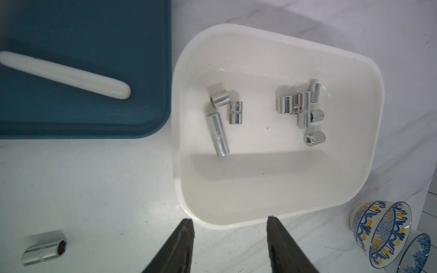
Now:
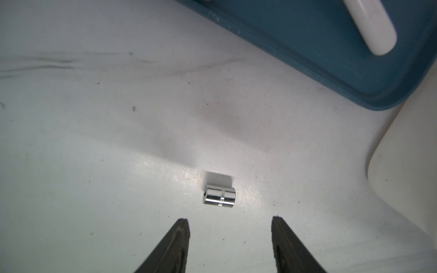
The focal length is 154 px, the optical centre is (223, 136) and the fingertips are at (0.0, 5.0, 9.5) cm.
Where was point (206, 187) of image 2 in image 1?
[25, 251]
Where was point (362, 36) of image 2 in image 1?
[97, 93]
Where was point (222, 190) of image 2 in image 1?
[41, 248]
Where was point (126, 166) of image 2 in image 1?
out of view
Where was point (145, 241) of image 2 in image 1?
out of view
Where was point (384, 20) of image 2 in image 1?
[98, 81]
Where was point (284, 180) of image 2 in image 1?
[116, 211]
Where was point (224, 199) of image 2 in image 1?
[44, 254]
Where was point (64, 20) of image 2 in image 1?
out of view
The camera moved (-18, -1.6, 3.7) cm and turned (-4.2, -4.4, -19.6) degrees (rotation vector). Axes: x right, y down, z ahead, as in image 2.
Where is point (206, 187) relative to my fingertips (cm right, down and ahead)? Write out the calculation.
Same point in image 1: (25, 251)
Lens distortion: small
Without the rotation = (25, 251) rotated by (4.2, 4.4, 19.6) degrees = (38, 164)
Shift in x = 38 − 206 = -168 px
Pixels from centre = 38 − 223 = -185 px
Depth = (focal length × move right − pixels from centre × move ahead) / shift = (154 × (-18) − (-185) × 3.7) / (-168) = (-2772 − (-684.5)) / (-168) = -2087.5 / (-168) = 12.4 cm
Right of the camera ≈ -1.4 cm
Down from the camera ≈ 3.9 cm
Offset = (right, down, depth) − fingertips = (-1.4, 3.9, 12.4) − (0.0, 5.0, 9.5) = (-1.4, -1.1, 2.9) cm
Between the fingers? no
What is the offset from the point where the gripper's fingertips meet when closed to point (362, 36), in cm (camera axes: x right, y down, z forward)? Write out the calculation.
Same point in image 1: (97, 93)
Lens distortion: small
Without the rotation = (97, 93) rotated by (4.2, 4.4, 19.6) degrees = (134, 46)
Shift in x = 134 − 362 = -228 px
Pixels from centre = 134 − 223 = -89 px
Depth = (focal length × move right − pixels from centre × move ahead) / shift = (154 × (-18) − (-89) × 3.7) / (-228) = (-2772 − (-329.3)) / (-228) = -2442.7 / (-228) = 10.7 cm
Right of the camera ≈ 9.6 cm
Down from the camera ≈ -6.5 cm
Offset = (right, down, depth) − fingertips = (9.6, -6.5, 10.7) − (0.0, 5.0, 9.5) = (9.6, -11.5, 1.2) cm
Between the fingers? no
